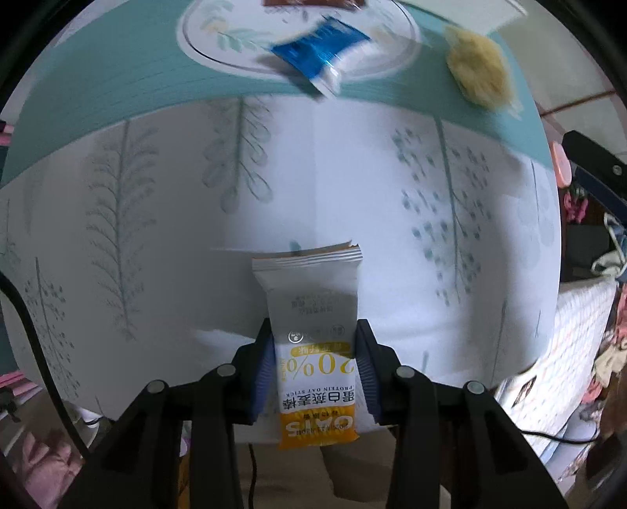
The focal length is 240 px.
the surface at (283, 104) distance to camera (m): 0.108
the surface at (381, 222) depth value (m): 0.121
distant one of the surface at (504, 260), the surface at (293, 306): surface at (504, 260)
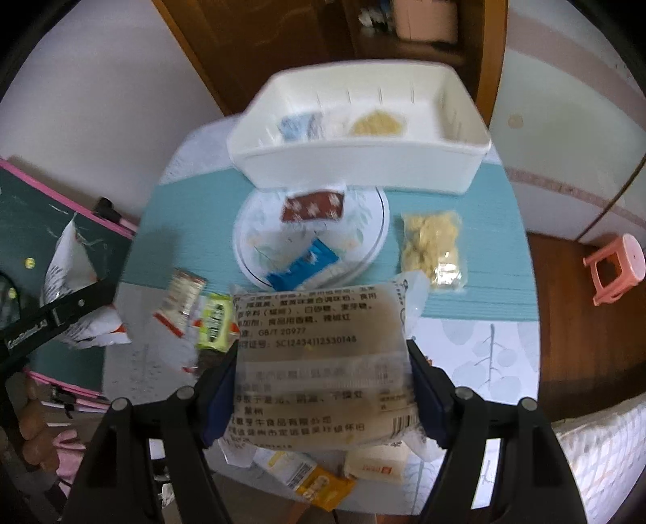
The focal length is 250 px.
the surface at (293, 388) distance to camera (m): 0.084
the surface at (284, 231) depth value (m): 0.301
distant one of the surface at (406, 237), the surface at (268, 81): surface at (268, 81)
